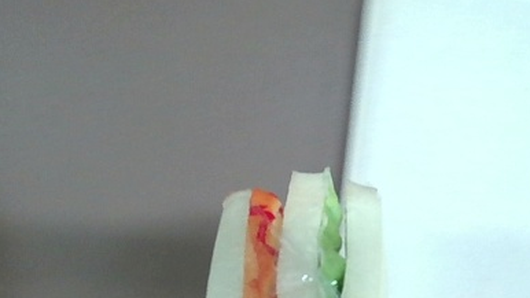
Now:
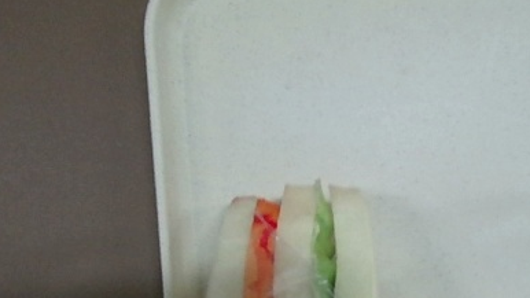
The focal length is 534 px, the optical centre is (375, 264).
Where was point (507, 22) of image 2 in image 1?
out of view
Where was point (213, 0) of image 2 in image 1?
out of view
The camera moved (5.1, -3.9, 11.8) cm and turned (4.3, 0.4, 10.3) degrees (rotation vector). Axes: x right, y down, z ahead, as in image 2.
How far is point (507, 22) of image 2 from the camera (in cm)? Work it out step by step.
In image 1: out of view, so can't triangulate
Depth by eye ≈ 21.0 cm
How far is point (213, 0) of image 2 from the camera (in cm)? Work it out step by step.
In image 1: out of view, so can't triangulate
Depth by eye ≈ 19.7 cm
